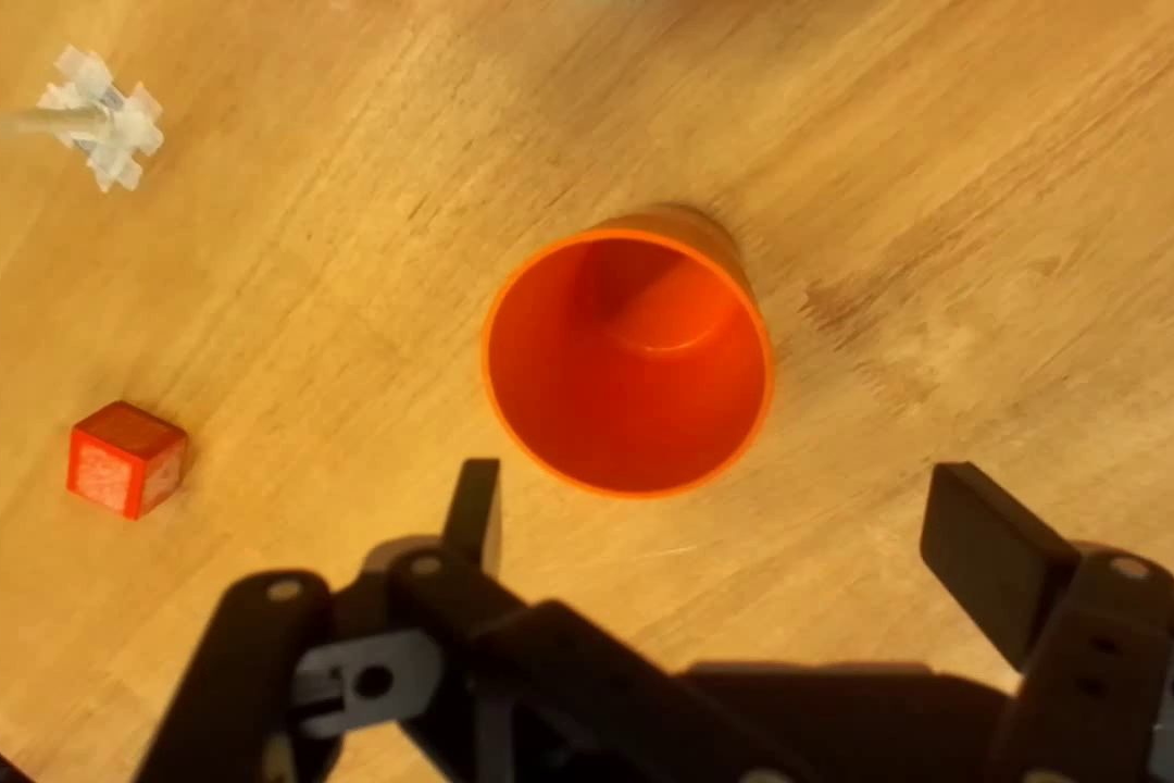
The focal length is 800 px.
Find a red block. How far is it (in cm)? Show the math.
Pixel: (125, 444)
Opposite edges: (102, 505), (147, 412)
Span in the image = sqrt((147 - 102)**2 + (505 - 412)**2) = 103 px
True span ~ 4.5 cm
Depth = focal length * true span / span in the image = 800 * 4.5 / 103 = 35.0 cm
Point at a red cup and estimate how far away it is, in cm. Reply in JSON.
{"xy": [627, 365], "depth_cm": 28.6}
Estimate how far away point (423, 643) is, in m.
0.110
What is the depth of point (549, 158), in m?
0.276
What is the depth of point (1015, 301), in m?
0.259
